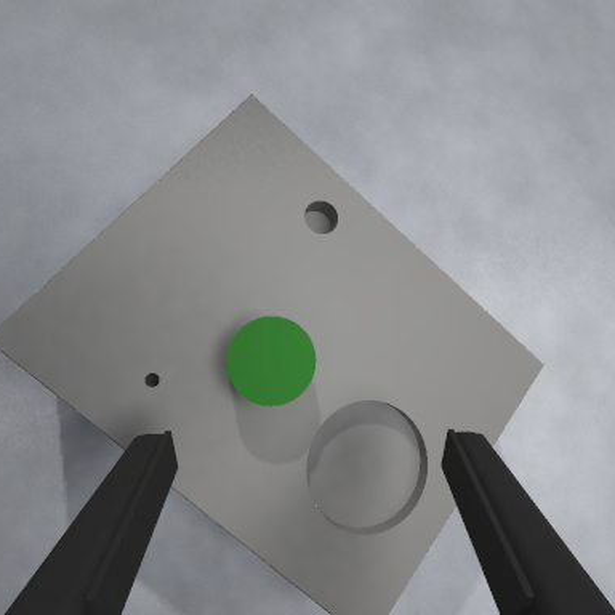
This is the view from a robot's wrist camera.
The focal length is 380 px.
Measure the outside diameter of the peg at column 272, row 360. 1.0 inches
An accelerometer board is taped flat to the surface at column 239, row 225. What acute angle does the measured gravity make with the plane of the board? 90°
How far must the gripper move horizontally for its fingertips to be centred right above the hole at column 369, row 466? 1.2 inches
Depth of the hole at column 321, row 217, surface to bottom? 0.4 inches
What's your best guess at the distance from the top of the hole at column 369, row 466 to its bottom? 0.2 inches
